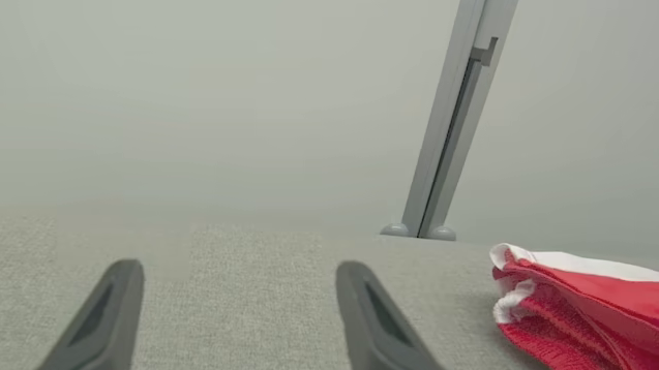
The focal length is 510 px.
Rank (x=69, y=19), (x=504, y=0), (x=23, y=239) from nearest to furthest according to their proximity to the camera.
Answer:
1. (x=23, y=239)
2. (x=69, y=19)
3. (x=504, y=0)

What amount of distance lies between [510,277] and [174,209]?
0.520m

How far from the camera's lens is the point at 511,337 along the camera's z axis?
299 millimetres

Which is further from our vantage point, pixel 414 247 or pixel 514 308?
pixel 414 247

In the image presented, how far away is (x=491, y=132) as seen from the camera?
739mm

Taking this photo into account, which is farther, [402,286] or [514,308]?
[402,286]

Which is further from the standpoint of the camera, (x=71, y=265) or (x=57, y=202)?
(x=57, y=202)

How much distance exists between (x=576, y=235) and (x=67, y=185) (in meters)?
0.762

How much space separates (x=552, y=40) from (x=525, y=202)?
0.732 ft

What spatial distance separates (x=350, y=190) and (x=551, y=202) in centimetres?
29.5

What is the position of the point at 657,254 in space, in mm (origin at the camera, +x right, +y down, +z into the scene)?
(496, 109, 833)

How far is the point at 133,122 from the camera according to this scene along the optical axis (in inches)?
26.40

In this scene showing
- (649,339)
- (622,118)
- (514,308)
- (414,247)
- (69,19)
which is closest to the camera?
(649,339)

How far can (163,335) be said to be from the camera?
10.66 inches

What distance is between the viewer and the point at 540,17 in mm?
685

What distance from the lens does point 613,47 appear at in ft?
2.323

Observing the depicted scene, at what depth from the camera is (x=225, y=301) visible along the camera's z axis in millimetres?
313

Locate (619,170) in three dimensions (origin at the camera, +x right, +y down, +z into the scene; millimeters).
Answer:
(403, -18, 777)

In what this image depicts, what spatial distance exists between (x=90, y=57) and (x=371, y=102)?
14.58 inches

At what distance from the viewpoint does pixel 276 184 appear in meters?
0.727

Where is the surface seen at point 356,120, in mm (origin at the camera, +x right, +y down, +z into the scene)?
(34, -86, 704)

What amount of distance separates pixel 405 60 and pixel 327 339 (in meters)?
0.469

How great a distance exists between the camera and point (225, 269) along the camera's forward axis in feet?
1.151
